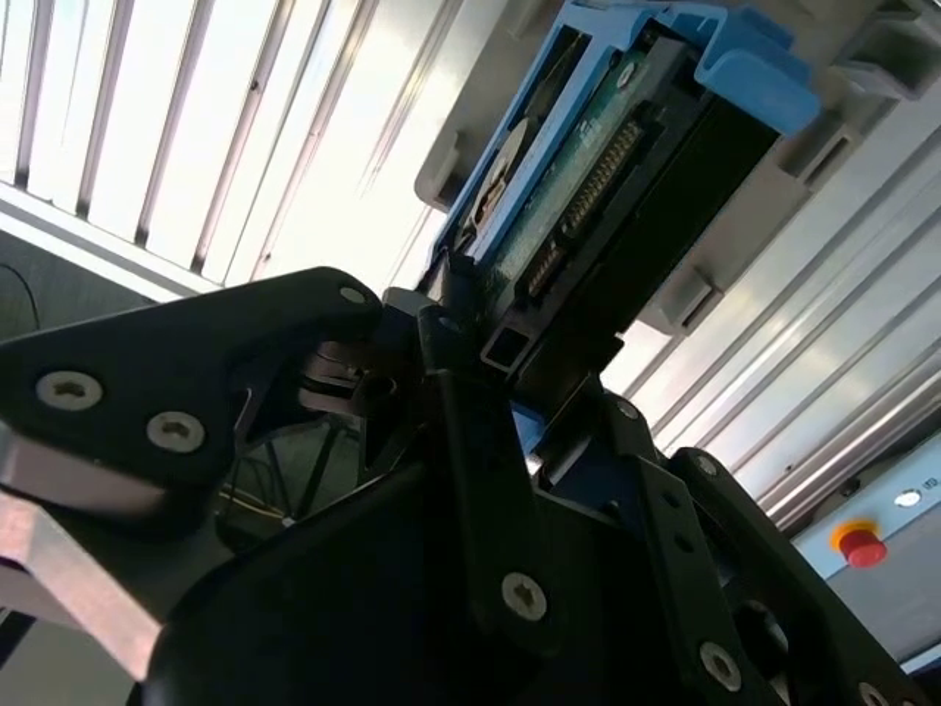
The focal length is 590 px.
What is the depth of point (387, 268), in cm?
39.9
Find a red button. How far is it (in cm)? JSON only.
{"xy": [863, 550], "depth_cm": 43.4}
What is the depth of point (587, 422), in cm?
12.4
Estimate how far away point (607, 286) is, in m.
0.11
